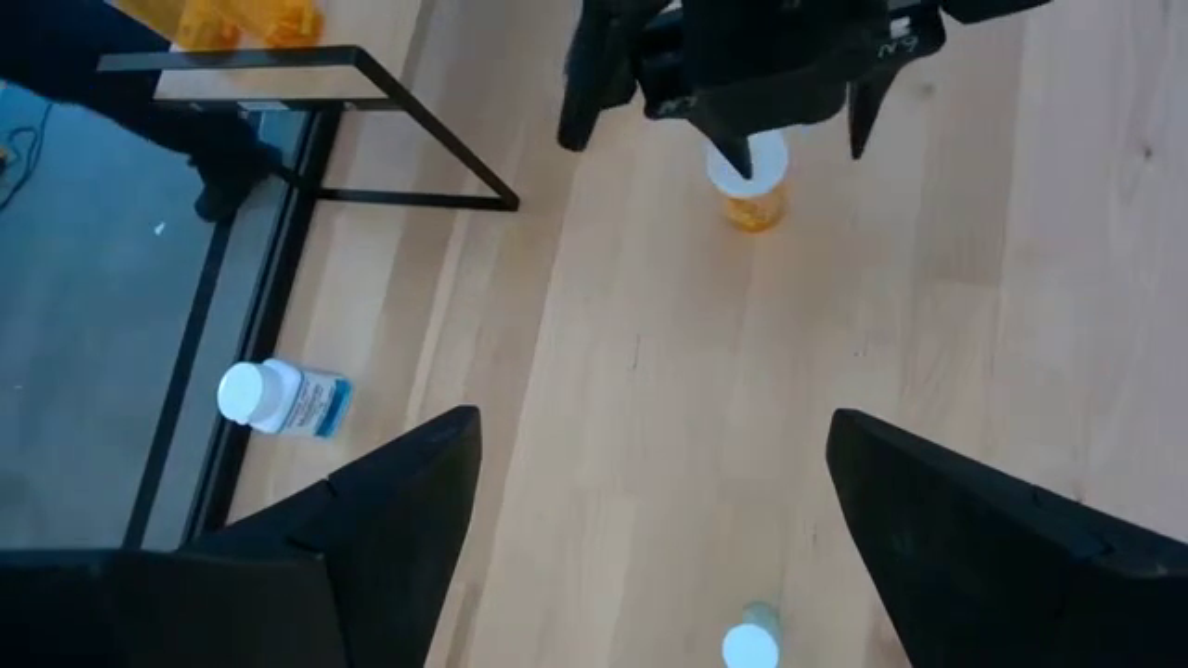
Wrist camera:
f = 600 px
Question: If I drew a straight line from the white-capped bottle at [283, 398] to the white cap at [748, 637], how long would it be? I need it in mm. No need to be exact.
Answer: 335

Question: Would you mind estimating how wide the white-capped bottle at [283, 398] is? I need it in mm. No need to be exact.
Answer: 49

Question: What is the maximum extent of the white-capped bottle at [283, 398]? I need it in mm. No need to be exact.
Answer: 88

